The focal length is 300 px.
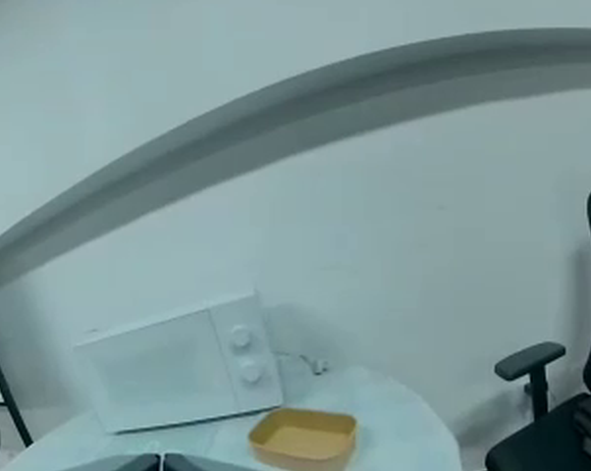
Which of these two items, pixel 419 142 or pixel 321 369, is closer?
pixel 321 369

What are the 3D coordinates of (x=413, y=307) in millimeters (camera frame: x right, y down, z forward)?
(366, 200, 936)

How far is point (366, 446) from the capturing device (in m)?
0.417

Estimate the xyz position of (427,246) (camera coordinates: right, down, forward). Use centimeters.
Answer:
(39.3, 2.1, 94.3)

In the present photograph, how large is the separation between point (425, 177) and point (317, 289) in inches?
18.25

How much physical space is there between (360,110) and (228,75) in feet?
1.299

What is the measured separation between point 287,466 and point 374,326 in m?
0.606

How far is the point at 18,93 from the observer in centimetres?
79.7

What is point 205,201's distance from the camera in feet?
3.072

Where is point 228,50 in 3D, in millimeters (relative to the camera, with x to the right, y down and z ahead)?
(-145, -523, 802)

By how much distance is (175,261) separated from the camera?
3.041 feet

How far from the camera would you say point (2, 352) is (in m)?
0.896

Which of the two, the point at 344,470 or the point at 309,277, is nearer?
the point at 344,470

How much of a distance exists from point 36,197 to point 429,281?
131.1cm

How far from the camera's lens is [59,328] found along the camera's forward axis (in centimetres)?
90.8

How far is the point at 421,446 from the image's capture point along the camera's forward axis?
0.393 meters

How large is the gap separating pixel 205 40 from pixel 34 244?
101.0 centimetres

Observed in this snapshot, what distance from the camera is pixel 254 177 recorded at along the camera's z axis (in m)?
0.942

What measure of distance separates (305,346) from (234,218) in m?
0.458

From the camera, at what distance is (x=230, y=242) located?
933mm

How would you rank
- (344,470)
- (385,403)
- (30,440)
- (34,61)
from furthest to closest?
(34,61) > (30,440) > (385,403) > (344,470)

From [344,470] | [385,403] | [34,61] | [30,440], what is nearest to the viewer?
[344,470]

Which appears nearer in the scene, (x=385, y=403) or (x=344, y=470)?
(x=344, y=470)
